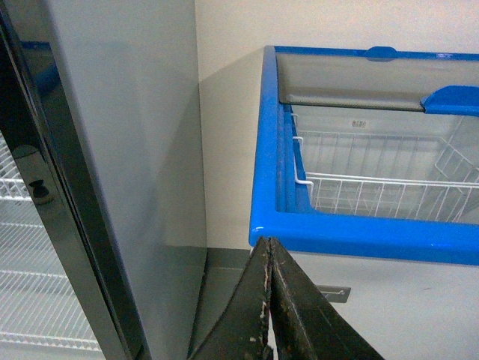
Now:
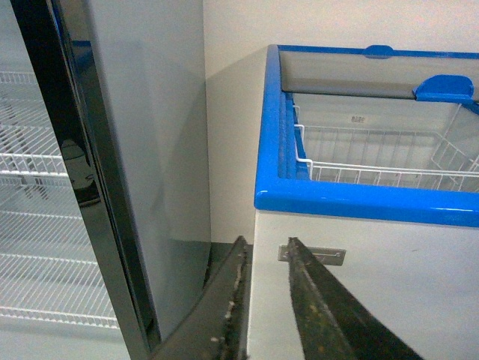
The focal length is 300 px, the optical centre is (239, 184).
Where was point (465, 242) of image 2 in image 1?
out of view
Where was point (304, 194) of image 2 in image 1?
[305, 231]
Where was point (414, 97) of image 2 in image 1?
[422, 109]
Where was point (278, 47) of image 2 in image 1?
[275, 49]
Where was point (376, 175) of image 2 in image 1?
[379, 187]
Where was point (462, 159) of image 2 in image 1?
[469, 167]
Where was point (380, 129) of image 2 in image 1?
[382, 134]
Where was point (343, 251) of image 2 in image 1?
[348, 289]
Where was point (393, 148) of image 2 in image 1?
[395, 153]
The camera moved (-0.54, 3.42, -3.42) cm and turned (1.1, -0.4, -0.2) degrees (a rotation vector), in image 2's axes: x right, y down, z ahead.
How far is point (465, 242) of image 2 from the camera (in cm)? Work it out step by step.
In image 1: out of view, so can't triangulate
Estimated depth: about 29.5 cm
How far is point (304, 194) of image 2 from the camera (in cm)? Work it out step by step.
In image 1: (305, 231)
Lens distortion: small
Corrected for the turn = (305, 231) rotated by (-1.1, 0.4, 0.2) degrees = (307, 237)
Shift in y = 237 - 194 = 43 px
Pixels from centre = 237 - 184 = 53 px
Depth = (focal length * move down - pixels from centre * move ahead) / shift = (300 * 3.42 - 53 * (-3.42)) / 43 = (1026 - (-181.26)) / 43 = 1207.26 / 43 = 28.1 cm
